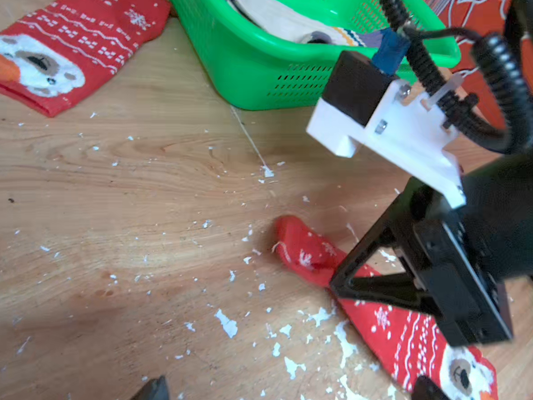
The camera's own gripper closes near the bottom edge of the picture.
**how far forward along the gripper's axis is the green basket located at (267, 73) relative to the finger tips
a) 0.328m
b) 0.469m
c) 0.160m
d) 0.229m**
d) 0.229m

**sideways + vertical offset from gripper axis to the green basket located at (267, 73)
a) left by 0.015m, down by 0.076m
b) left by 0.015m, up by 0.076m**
b) left by 0.015m, up by 0.076m

